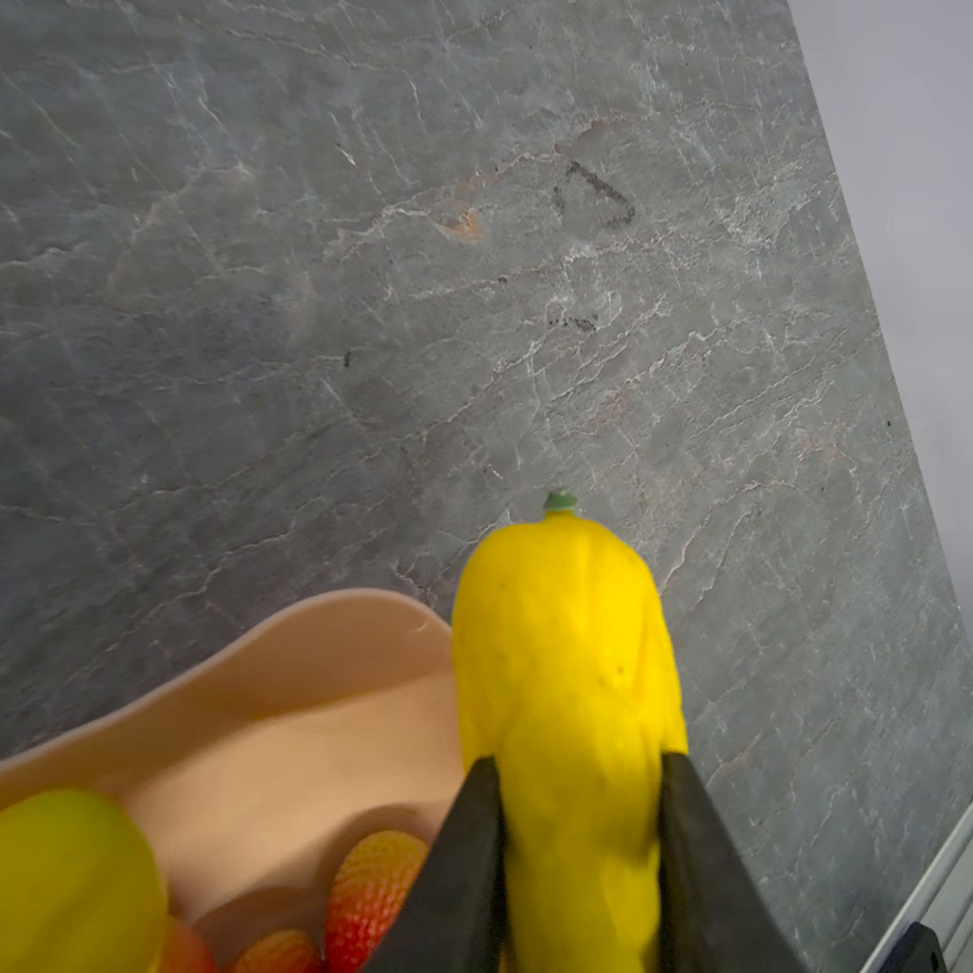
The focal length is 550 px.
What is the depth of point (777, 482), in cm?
31.4
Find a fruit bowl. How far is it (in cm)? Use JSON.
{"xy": [296, 747], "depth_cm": 15.0}
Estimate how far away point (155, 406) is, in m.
0.167
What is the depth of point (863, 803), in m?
0.318
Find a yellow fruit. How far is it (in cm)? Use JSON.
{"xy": [567, 670], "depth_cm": 7.7}
